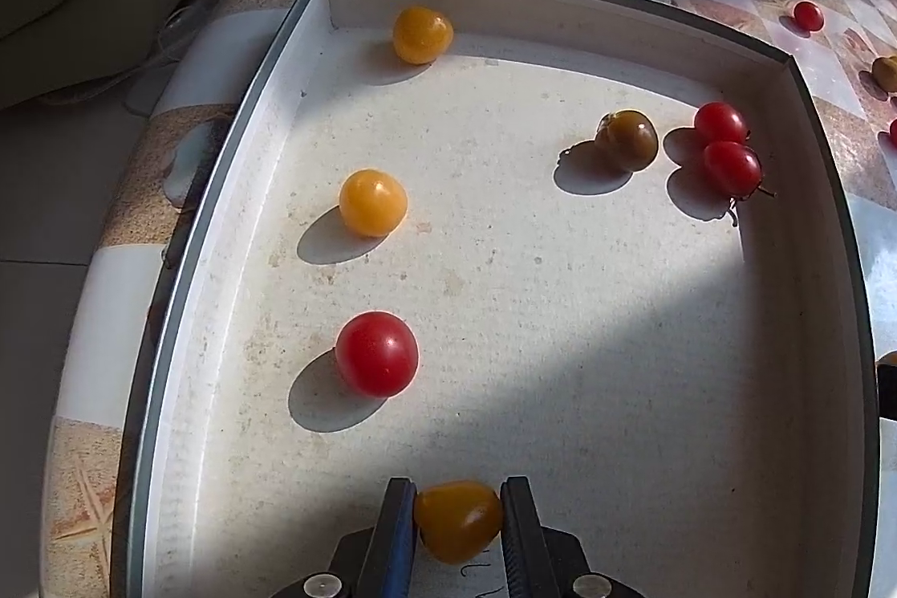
1. If a vertical line swept across the image from right to left, which would it hit last: the brown round fruit near (625, 140) or the yellow tomato near (460, 517)?
the yellow tomato
2. To crop away whatever lies beyond the yellow tomato near (460, 517), on the side opposite the brown round fruit near (625, 140), which edge of the image would you trim, left or right?
left
